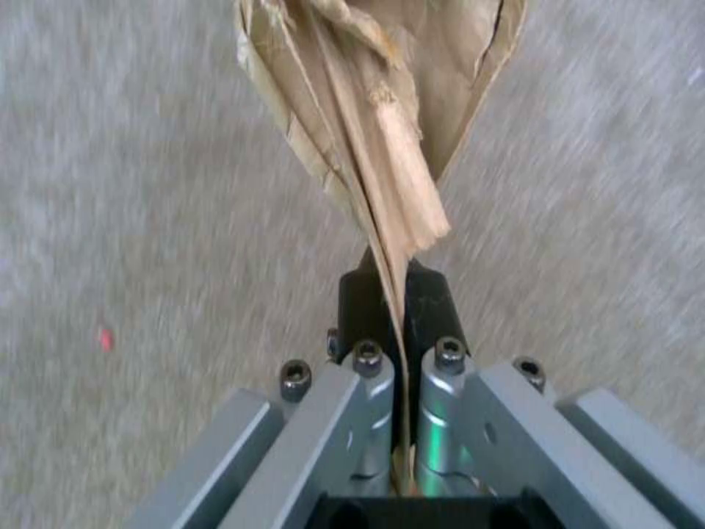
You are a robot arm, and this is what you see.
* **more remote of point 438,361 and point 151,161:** Point 151,161
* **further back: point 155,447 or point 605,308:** Point 605,308
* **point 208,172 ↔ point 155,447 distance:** 11.6 cm
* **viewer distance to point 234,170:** 20.3 cm
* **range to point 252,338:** 19.8 cm
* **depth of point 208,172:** 20.2 cm
